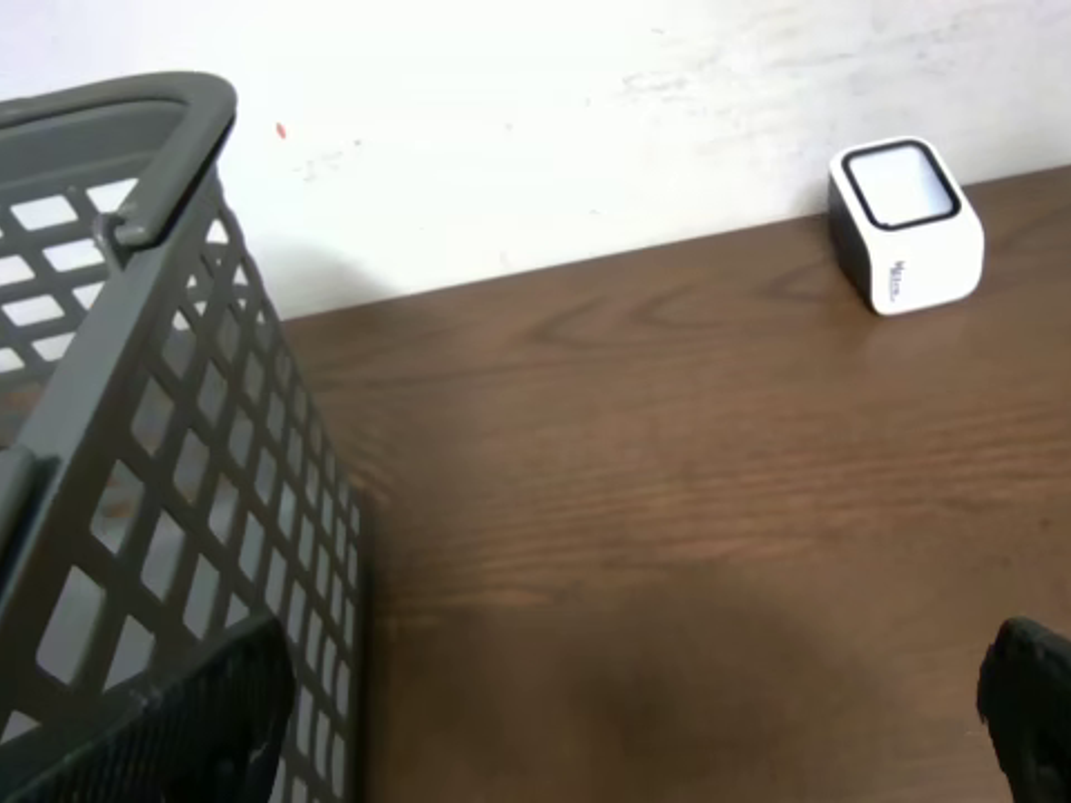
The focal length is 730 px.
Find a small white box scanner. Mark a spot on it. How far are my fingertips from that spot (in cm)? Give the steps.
Where the fingertips would meet: at (622, 658), depth: about 9.5 cm
Small white box scanner: at (904, 226), depth: about 53.2 cm
Ahead = object depth - fingertip depth = 53.2 - 9.5 = 43.7 cm
Right of the fingertips: about 20.3 cm
Down from the fingertips: about -16.3 cm
Straight-line distance = sqrt(ahead^2 + right^2 + down^2) = sqrt(43.7^2 + 20.3^2 + (-16.3)^2) = 50.9 cm
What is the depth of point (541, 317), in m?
0.621
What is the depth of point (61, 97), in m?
0.317
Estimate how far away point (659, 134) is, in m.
0.612
